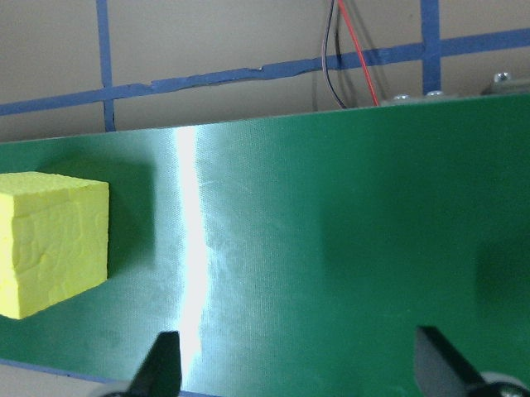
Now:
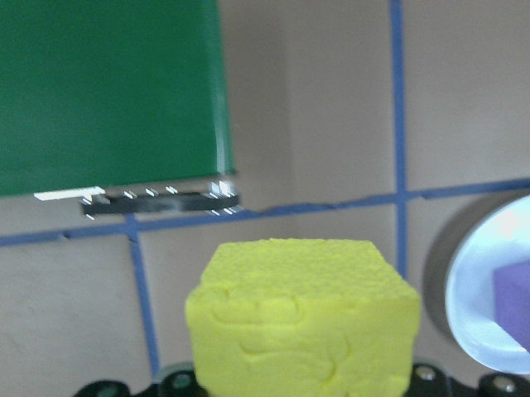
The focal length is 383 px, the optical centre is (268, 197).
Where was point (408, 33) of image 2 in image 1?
out of view
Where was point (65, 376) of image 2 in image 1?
out of view
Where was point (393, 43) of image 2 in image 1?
out of view
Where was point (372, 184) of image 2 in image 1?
out of view
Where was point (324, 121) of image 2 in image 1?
out of view
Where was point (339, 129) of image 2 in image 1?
out of view
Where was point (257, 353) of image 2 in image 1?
moved
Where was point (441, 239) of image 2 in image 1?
out of view
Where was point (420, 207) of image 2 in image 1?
out of view
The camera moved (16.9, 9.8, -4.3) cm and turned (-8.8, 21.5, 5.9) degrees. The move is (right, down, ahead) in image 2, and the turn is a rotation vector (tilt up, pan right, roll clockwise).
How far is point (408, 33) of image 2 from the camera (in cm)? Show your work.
In image 1: out of view, so can't triangulate
Estimated depth ≈ 31.2 cm
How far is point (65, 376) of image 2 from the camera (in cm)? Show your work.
In image 1: out of view, so can't triangulate
Estimated depth ≈ 37.6 cm
